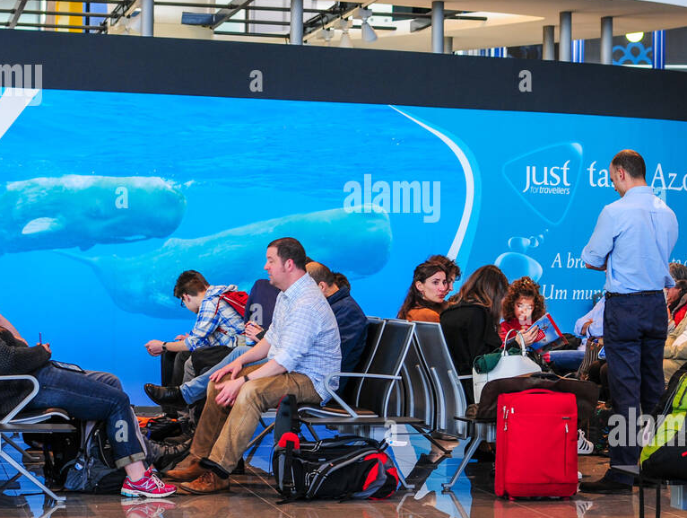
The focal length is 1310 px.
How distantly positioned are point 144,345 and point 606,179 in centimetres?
405

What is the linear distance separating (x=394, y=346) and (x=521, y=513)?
1242 mm

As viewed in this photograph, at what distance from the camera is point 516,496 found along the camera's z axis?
6.60 metres

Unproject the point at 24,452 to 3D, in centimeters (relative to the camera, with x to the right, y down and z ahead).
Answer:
(-181, 110, 753)

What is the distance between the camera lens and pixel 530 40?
1654cm

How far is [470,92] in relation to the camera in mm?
10537

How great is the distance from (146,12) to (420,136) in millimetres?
2338

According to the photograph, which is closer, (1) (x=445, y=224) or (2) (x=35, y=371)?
(2) (x=35, y=371)

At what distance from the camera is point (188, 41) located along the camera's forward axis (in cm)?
990

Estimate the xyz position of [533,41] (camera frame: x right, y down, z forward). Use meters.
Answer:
(2.42, -2.77, 16.60)

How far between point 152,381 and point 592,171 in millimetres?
3991

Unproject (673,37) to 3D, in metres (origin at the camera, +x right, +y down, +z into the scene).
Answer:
(4.61, -3.09, 18.07)

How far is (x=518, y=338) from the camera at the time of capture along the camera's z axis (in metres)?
7.56

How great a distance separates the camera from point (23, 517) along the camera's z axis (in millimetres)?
6056

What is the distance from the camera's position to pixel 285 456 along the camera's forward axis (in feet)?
21.5

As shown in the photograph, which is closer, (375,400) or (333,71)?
(375,400)

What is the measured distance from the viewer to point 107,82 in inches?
383

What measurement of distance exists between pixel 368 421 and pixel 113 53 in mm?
4310

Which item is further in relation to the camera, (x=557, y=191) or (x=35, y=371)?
(x=557, y=191)

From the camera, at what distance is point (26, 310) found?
9.68m

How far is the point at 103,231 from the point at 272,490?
141 inches
